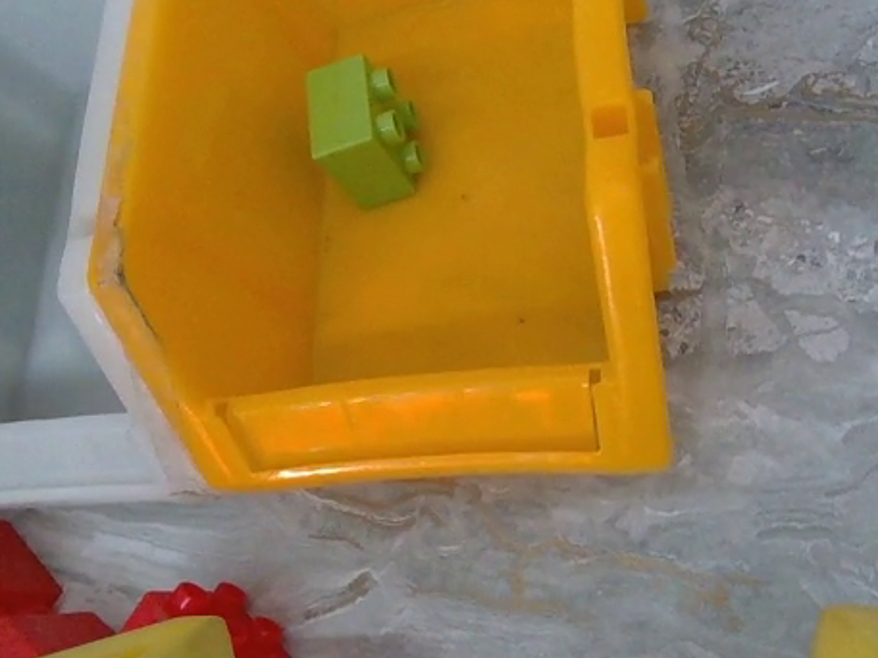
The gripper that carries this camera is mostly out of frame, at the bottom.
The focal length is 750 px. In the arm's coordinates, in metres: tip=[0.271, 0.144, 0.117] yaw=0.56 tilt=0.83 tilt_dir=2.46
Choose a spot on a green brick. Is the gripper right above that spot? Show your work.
Green brick: at (362, 129)
Spot straight below the gripper: (658, 633)
Gap right in the image ≈ -0.066 m
Gap up in the image ≈ 0.134 m
Image right, in the arm's axes = (cos(yaw), sin(yaw)) = (cos(0.56), sin(0.56)) = (0.847, 0.531)
Image up, in the arm's axes = (-sin(yaw), cos(yaw)) = (-0.531, 0.847)
Move = gap right · image right + gap up · image up = -0.066 · (0.847, 0.531) + 0.134 · (-0.531, 0.847) = (-0.127, 0.078) m
New position = tip + move = (0.271, 0.144) + (-0.127, 0.078) = (0.144, 0.222) m
Distance to move = √((-0.127)² + 0.078²) = 0.149 m
Lined up (within 0.02 m)? 0.149 ≥ 0.02, so no
